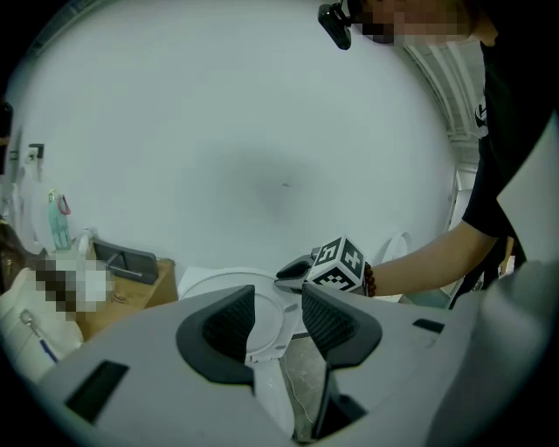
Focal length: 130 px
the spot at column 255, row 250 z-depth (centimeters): 53.3
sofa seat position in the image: no sofa seat visible
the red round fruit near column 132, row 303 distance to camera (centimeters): not in the image
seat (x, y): column 272, row 316
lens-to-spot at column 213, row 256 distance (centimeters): 49.7
